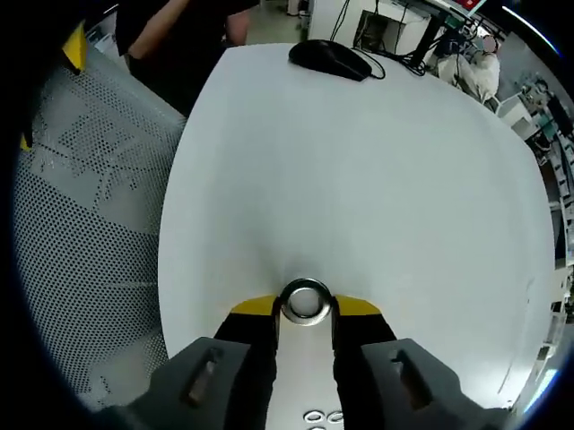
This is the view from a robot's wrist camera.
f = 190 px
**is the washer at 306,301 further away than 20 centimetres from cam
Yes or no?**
no

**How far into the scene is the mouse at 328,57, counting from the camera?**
17.7 centimetres

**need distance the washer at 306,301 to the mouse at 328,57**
26.8 centimetres

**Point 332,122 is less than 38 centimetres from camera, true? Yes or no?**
yes

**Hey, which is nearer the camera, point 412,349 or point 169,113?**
point 412,349

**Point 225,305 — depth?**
12.4 centimetres

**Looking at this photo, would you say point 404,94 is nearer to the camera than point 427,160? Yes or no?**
no

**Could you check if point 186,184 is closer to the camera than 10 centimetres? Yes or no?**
no

